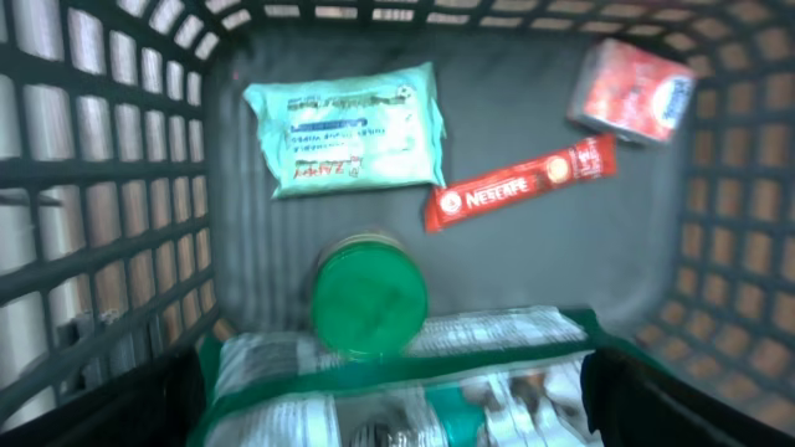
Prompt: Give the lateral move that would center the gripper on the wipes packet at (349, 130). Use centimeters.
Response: 3 centimeters to the left

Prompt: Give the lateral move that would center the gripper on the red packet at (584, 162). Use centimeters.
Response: 14 centimeters to the right

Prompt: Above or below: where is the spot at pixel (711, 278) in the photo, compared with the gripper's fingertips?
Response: above

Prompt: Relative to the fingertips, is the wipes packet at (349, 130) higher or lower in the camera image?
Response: higher

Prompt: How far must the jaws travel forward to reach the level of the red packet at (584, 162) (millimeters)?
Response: 218 millimeters

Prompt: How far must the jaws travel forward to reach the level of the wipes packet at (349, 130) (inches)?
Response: 8 inches

